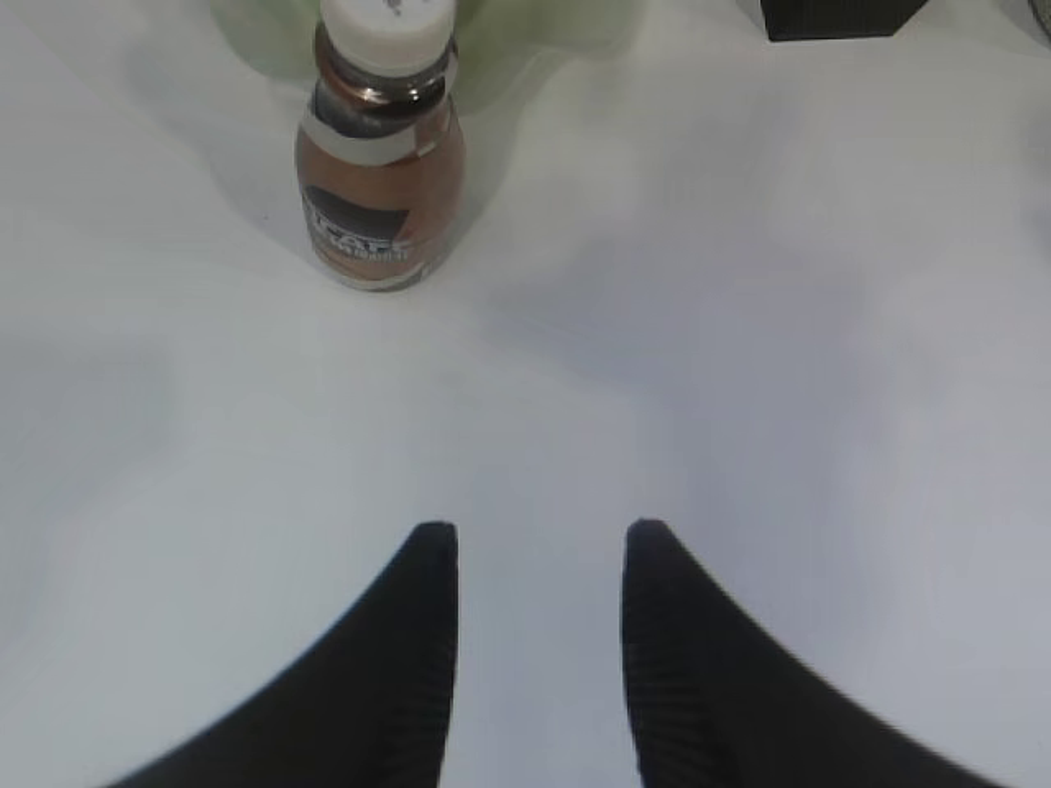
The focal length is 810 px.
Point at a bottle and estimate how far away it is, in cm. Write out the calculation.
Location: (381, 138)
Opposite edges: (298, 145), (463, 145)
Size in the image = 463 - 298 = 165 px
Physical size: about 5.2 cm
Depth = focal length * physical size / size in the image = 810 * 5.2 / 165 = 25.5 cm
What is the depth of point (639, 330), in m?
0.36
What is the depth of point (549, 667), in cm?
32.6
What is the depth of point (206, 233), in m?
0.34
